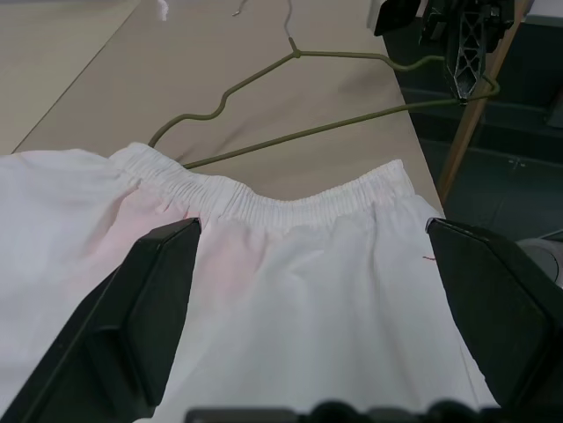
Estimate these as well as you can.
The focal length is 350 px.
What's the camera's distance to pixel (69, 173)?
0.282 metres.
What's the camera's distance to pixel (271, 136)?
0.328 metres.
What's the camera's distance to pixel (413, 207)?
0.236 metres.
What's the camera's distance to pixel (355, 276)?
0.214 metres.
What's the camera's distance to pixel (8, 112)?
0.391 metres.
What's the camera's distance to pixel (210, 214)?
0.254 metres.
